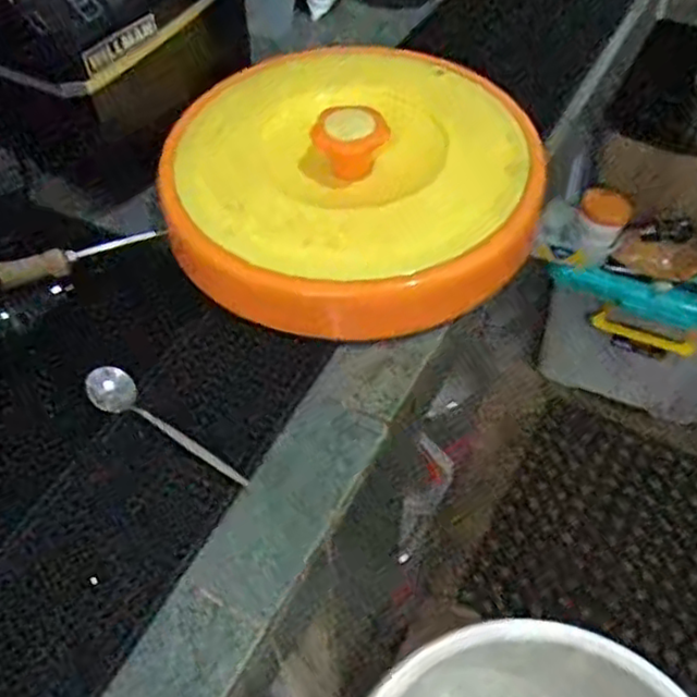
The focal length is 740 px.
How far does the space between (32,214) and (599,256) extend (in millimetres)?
1057

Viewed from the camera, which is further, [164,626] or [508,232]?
[508,232]

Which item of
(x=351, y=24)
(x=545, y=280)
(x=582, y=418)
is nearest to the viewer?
(x=351, y=24)

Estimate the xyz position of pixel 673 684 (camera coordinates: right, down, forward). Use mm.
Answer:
(238, 246, 544)

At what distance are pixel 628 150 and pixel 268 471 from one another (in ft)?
3.490

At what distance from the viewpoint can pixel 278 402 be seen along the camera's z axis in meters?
0.505

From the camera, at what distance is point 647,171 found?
1.291 meters

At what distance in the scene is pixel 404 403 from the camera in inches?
19.92

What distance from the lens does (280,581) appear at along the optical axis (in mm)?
431

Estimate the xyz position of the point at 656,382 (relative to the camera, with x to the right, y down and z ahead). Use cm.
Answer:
(62.7, 7.0, 151.3)

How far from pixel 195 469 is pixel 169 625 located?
9.4 cm

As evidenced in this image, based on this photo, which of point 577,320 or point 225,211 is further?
point 577,320

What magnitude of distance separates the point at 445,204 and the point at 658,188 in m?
0.881

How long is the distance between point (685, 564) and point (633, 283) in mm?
904

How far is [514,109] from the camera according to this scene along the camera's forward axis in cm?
61.0

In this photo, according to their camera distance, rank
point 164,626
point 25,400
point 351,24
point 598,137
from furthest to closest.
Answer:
point 598,137 → point 351,24 → point 25,400 → point 164,626

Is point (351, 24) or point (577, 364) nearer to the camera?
point (351, 24)

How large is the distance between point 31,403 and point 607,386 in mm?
1328

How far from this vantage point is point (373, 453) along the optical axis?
1.604 ft

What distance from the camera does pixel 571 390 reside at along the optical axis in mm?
1639

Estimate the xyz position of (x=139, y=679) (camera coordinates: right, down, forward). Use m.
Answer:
(-0.113, 0.179, 0.401)

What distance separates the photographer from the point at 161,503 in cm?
45.8

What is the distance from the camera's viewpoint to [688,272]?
4.437 ft
